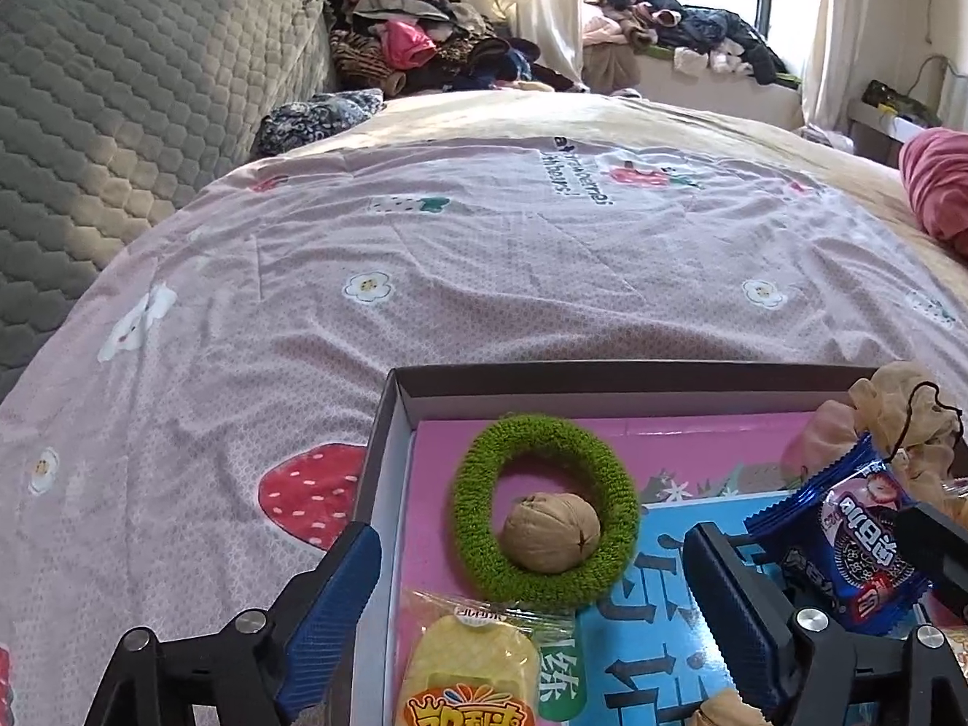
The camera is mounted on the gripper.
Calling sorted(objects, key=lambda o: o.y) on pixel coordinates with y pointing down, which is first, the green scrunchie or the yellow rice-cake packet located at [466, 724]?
the green scrunchie
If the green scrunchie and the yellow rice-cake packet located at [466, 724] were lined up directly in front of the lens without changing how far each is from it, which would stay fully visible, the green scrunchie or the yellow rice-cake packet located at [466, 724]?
the yellow rice-cake packet
